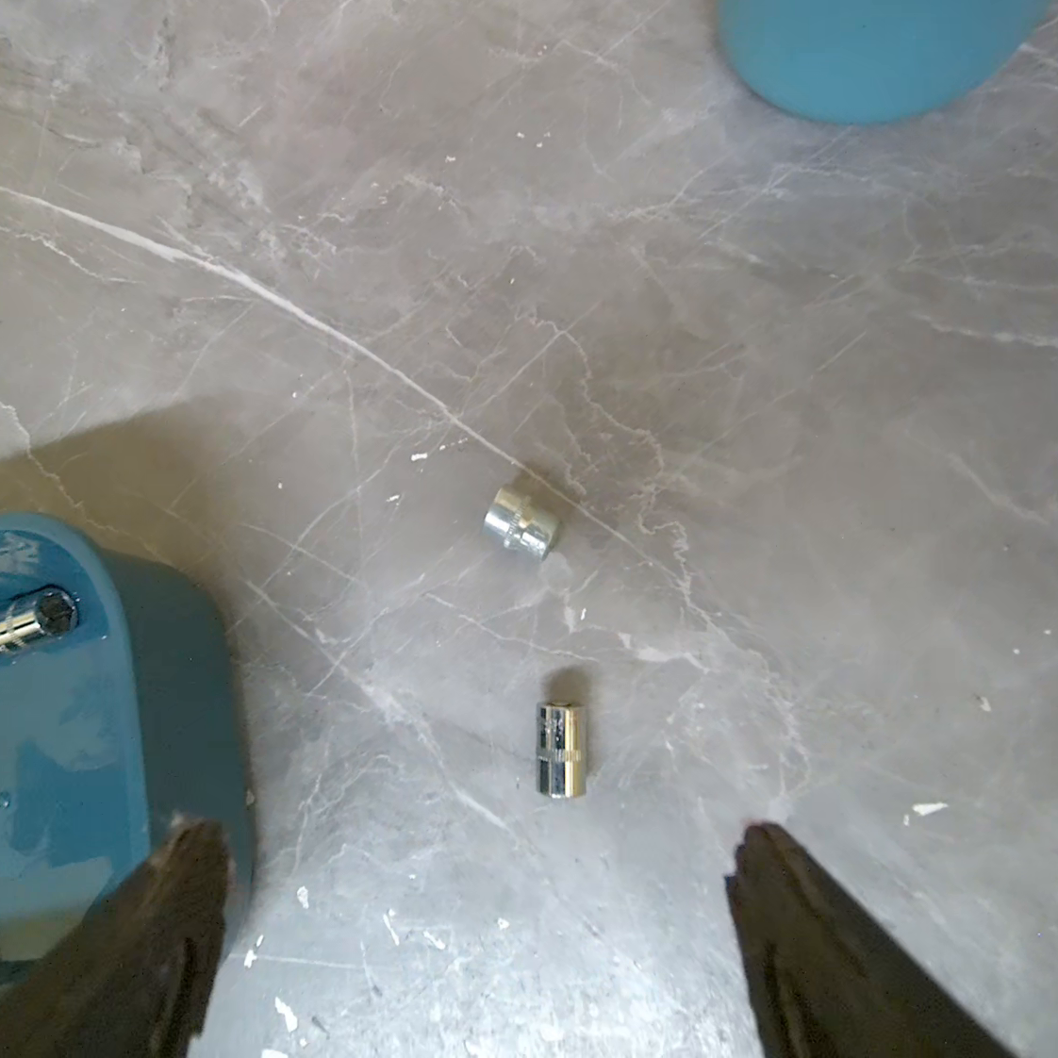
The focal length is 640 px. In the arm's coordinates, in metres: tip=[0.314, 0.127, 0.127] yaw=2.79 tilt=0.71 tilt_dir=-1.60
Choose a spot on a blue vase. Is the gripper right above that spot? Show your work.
Blue vase: pixel (866, 18)
Spot straight below the gripper: (552, 744)
Error right in the picture ≈ 0.098 m
Error up in the picture ≈ 0.194 m
Picture right, in the arm's axes = (cos(yaw), sin(yaw)) = (cos(2.79), sin(2.79)) = (-0.939, 0.344)
Picture up, in the arm's axes = (-sin(yaw), cos(yaw)) = (-0.344, -0.939)
Move = error right × picture right + error up × picture up = 0.098 × (-0.939, 0.344) + 0.194 × (-0.344, -0.939) = (-0.159, -0.148) m
New position = tip + move = (0.314, 0.127) + (-0.159, -0.148) = (0.155, -0.021) m
Length of the move = √((-0.159)² + (-0.148)²) = 0.217 m
Lined up (within 0.02 m)? 0.217 ≥ 0.02, so no
